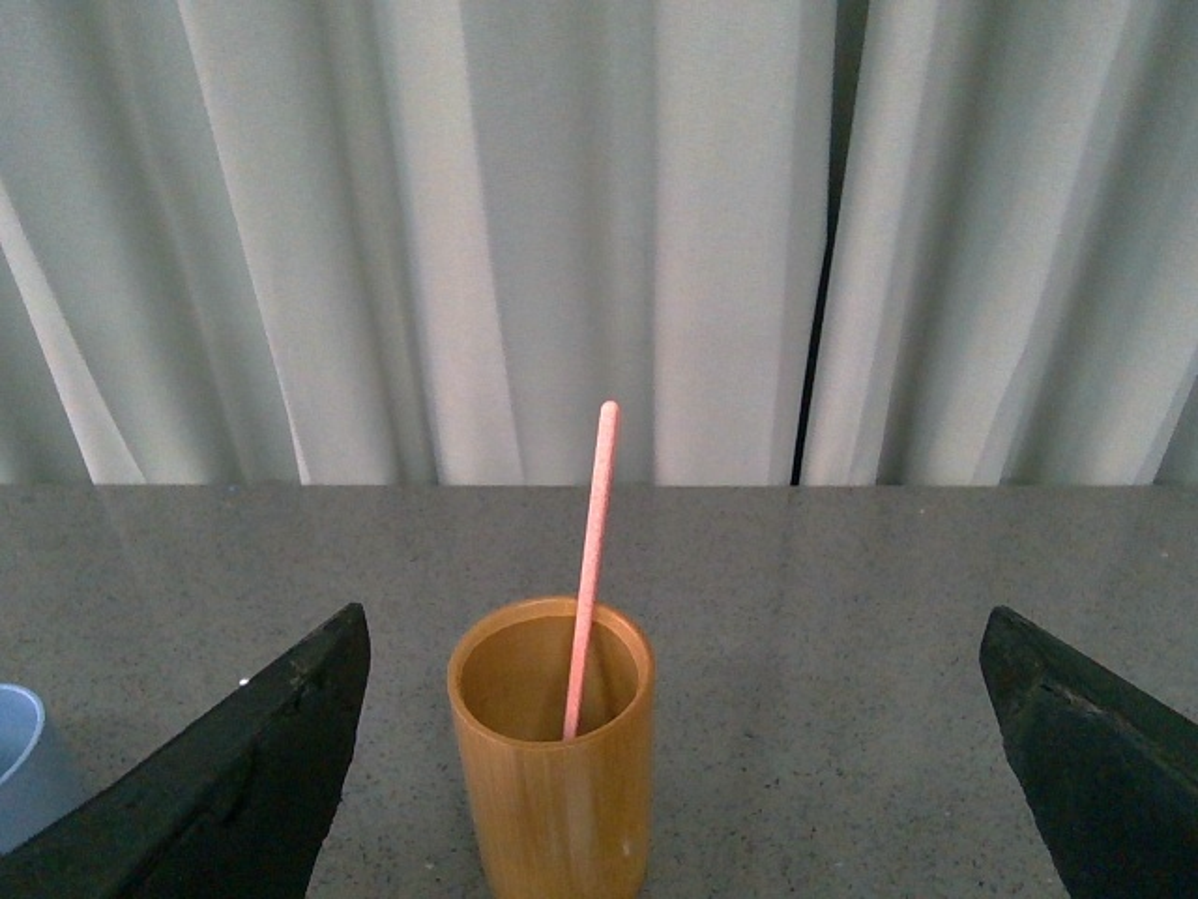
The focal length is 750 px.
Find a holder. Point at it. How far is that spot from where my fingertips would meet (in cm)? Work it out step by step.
Where the fingertips would meet: at (658, 626), depth ≈ 10.0 cm
Holder: at (553, 787), depth ≈ 27.3 cm
Ahead = object depth - fingertip depth = 27.3 - 10.0 = 17.3 cm
Right of the fingertips ≈ -2.5 cm
Down from the fingertips ≈ 9.9 cm
Total distance = √(ahead² + right² + down²) = √(17.3² + (-2.5)² + 9.9²) = 20.1 cm
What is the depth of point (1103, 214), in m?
0.578
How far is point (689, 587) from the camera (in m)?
0.545
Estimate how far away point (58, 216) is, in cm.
53.9
